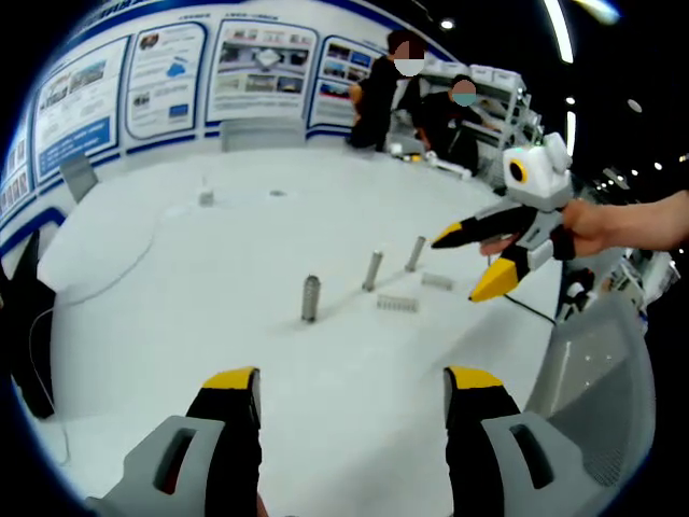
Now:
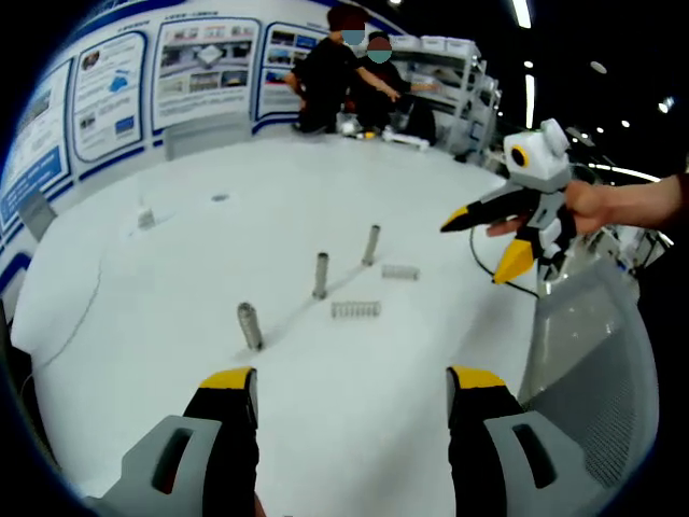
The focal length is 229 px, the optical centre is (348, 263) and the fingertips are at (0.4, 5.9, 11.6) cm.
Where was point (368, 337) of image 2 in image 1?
[406, 330]
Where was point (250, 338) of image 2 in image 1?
[306, 309]
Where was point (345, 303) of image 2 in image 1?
[389, 297]
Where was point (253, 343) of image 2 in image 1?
[307, 314]
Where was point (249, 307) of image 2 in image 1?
[317, 279]
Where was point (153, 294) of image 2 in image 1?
[209, 263]
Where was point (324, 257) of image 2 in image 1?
[378, 257]
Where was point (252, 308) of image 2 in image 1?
[319, 282]
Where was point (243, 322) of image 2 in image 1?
[308, 291]
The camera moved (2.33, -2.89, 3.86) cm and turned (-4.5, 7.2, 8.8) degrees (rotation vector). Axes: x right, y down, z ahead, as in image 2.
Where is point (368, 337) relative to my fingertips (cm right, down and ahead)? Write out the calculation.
In image 1: (406, 330)
Lens distortion: small
Corrected for the turn = (406, 330) rotated by (4.5, -7.2, -8.8) degrees = (383, 302)
Parallax in y = 302 - 337 = -35 px
Pixels from centre = 302 - 263 = 39 px
Depth = (focal length × move down - pixels from centre × move ahead) / parallax = (229 × (-2.89) - 39 × 3.86) / (-35) = (-661.81 - 150.54) / (-35) = -812.35 / (-35) = 23.2 cm
Right of the camera ≈ 2.2 cm
Down from the camera ≈ 7.8 cm
From the fingertips = (right, down, depth) - fingertips = (2.2, 7.8, 23.2) - (0.4, 5.9, 11.6) = (1.8, 1.9, 11.6) cm
If I closed now, would that point be between the fingertips? no
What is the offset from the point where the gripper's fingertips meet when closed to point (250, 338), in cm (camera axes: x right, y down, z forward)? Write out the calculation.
In image 1: (306, 309)
Lens distortion: too large to triangulate
Estimated depth ≈ 18.0 cm
Right of the camera ≈ -8.6 cm
Down from the camera ≈ 6.6 cm
From the fingertips = (right, down, depth) - fingertips = (-8.6, 6.6, 18.0) - (0.4, 5.9, 11.6) = (-9.0, 0.7, 6.4) cm
If I closed now, would that point be between the fingertips? no
